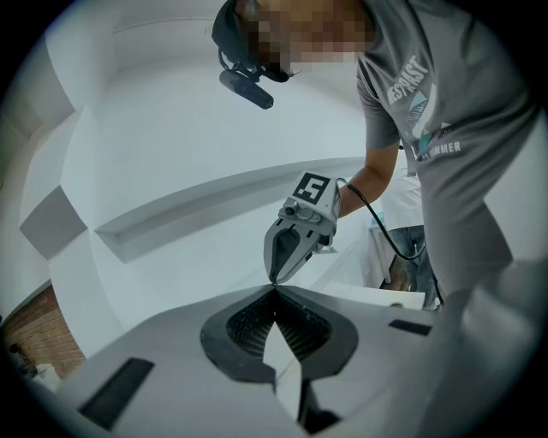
the point at column 238, row 251 distance from viewpoint ... 0.504 m
depth to the point at column 230, row 263 ... 0.483 m
the point at column 291, row 125-the point at column 354, row 162 closer to camera ... The point at column 291, row 125
